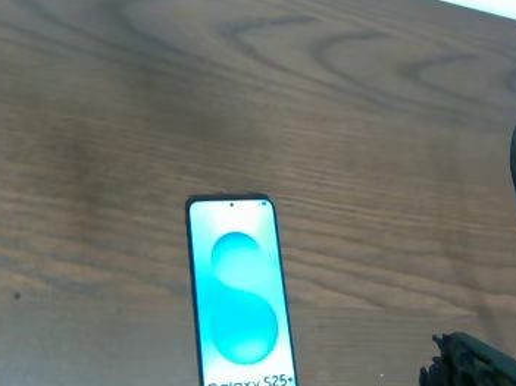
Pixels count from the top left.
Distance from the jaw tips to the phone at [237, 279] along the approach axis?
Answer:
0.24 m forward.
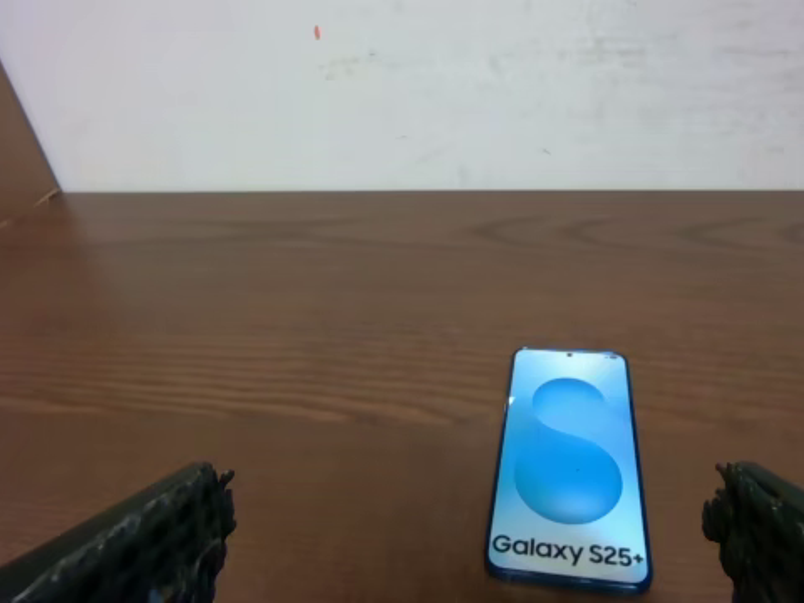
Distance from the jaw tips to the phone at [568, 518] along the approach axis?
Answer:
0.12 m forward.
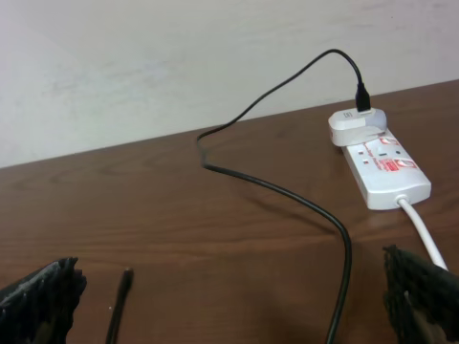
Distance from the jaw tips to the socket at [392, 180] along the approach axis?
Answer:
0.22 m forward.
